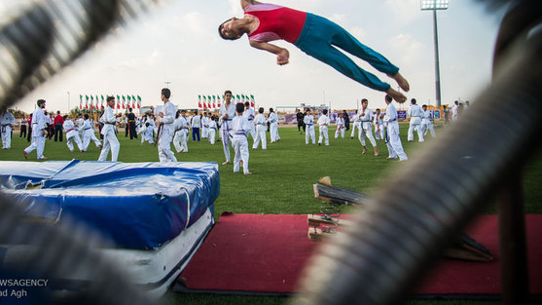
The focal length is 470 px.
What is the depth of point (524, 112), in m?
0.946
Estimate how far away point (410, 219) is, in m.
0.936
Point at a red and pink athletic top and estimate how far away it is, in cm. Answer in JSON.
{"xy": [275, 22], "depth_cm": 374.7}
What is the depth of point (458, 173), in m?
0.941
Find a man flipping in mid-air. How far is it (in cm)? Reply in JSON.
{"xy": [304, 37], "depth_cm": 381.9}
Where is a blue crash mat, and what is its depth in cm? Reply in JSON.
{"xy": [111, 195], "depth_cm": 319.2}
